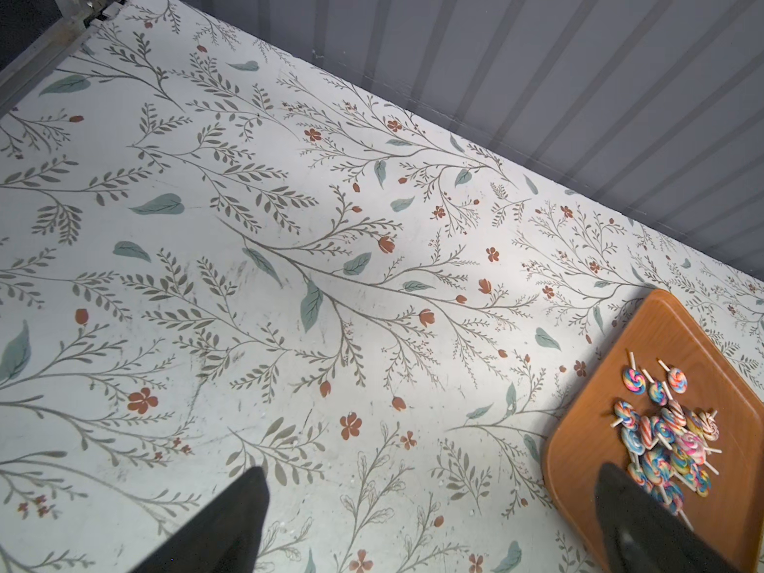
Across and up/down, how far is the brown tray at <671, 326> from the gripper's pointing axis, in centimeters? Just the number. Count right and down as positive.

(30.4, 13.3)

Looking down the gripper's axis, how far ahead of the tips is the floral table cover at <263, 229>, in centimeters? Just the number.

20.2

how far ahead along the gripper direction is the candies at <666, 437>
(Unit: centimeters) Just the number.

16.6

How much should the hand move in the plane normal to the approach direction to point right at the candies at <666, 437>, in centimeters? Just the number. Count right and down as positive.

(23.4, 17.7)

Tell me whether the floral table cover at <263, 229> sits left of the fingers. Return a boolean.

True

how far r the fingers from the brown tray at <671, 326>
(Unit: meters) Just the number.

0.440

